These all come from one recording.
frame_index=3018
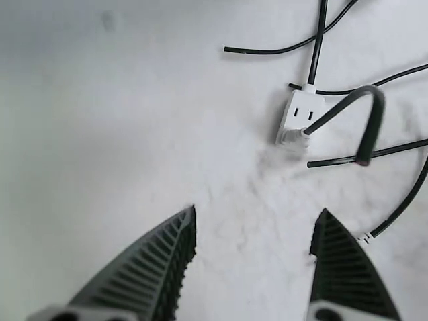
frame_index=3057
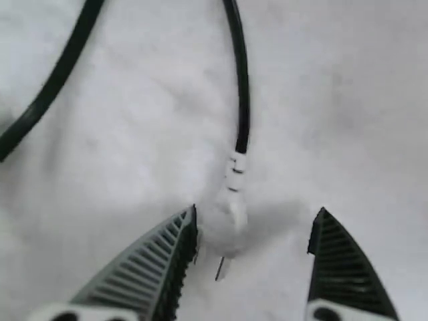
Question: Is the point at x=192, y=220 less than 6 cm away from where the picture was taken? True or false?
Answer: false

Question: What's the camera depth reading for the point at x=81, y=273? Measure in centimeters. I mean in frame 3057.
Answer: 14 cm

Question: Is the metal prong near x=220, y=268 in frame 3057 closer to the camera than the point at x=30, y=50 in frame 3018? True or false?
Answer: true

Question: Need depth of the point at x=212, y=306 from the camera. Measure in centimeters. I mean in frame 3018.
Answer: 27 cm

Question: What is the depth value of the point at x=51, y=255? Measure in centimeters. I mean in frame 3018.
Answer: 28 cm

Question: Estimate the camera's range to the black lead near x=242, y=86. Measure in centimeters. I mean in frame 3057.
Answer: 10 cm

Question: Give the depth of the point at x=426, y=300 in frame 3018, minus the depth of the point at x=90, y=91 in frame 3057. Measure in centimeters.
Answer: 15 cm

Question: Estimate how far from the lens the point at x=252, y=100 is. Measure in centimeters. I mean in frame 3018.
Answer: 24 cm

